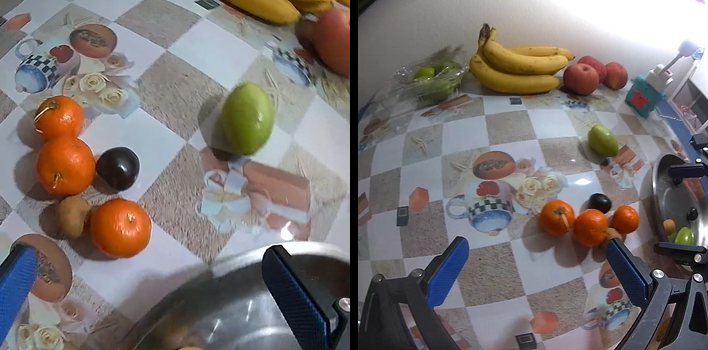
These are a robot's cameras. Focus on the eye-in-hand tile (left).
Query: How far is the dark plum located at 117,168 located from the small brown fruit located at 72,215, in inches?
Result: Approx. 1.6 inches.
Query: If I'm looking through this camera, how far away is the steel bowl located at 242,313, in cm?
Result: Approx. 16.0 centimetres.
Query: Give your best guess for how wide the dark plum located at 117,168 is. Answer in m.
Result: Approx. 0.027 metres.
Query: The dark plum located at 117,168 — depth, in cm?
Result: Approx. 17.2 centimetres.
